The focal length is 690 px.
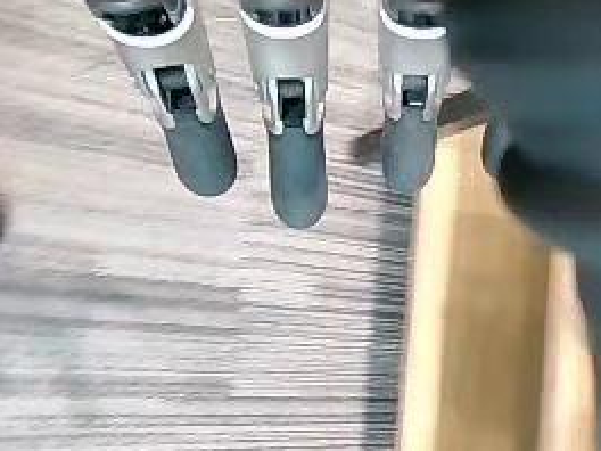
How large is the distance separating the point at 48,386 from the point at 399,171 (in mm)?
452

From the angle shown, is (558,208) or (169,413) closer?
(558,208)

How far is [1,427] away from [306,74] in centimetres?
48.9

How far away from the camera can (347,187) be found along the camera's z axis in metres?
0.679

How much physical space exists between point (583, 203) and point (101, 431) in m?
0.559

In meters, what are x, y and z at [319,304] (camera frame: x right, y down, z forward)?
(0.020, 0.075, 0.656)

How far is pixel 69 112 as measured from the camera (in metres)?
0.572

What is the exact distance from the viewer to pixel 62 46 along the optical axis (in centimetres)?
57.4

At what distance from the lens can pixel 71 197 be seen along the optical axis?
0.567 m

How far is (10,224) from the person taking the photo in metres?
0.545

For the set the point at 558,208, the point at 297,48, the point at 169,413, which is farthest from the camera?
the point at 169,413

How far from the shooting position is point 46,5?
57.1 cm

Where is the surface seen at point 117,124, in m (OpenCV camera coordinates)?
(-0.148, -0.081, 0.586)

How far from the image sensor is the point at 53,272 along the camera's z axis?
0.555 meters

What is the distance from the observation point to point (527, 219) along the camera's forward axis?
0.219 ft

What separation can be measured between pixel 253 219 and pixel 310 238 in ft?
0.196

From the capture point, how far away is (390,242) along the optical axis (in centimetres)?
69.7

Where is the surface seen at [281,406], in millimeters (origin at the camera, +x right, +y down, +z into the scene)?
(-18, 169, 629)

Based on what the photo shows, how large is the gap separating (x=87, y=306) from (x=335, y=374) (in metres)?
0.240

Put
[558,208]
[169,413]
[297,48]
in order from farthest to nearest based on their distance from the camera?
[169,413]
[297,48]
[558,208]

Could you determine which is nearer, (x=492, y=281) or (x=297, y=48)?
(x=297, y=48)

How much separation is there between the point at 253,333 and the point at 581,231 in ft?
1.890
